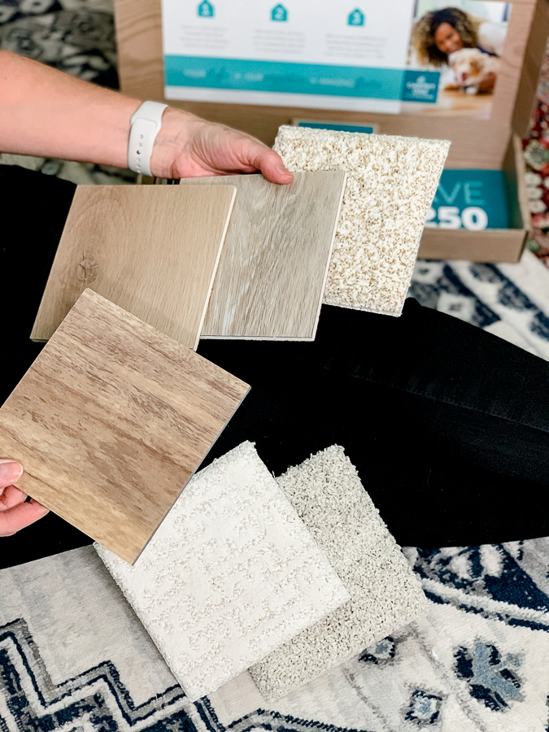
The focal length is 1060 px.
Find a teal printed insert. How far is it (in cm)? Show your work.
Position in the image: (284, 77)
Opposite edges: (164, 70), (435, 94)
Span in pixels = √((435 - 164)² + (94 - 70)²) = 272 px
Real span ≈ 27.4 cm
Distance from the camera = focal length × real span / span in pixels = 1060 × 27.4 / 272 = 106.8 cm
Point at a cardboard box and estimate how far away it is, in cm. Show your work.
Position in the image: (489, 237)
Opposite edges: (455, 258), (525, 183)
Span in pixels = √((525 - 455)² + (258 - 183)²) = 103 px
Real span ≈ 10.0 cm
Distance from the camera = focal length × real span / span in pixels = 1060 × 10.0 / 103 = 102.9 cm
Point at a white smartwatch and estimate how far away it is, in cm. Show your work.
Position in the image: (144, 136)
Opposite edges: (136, 172), (151, 102)
Span in pixels = √((151 - 136)² + (172 - 102)²) = 72 px
Real span ≈ 5.8 cm
Distance from the camera = focal length × real span / span in pixels = 1060 × 5.8 / 72 = 85.4 cm
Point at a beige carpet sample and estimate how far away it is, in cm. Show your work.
Position in the image: (352, 564)
Opposite edges: (330, 667), (342, 450)
Span in pixels = √((342 - 330)² + (667 - 450)²) = 217 px
Real span ≈ 16.2 cm
Distance from the camera = focal length × real span / span in pixels = 1060 × 16.2 / 217 = 79.1 cm
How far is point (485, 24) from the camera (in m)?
1.02
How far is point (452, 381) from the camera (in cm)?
77.6
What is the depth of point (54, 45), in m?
1.24
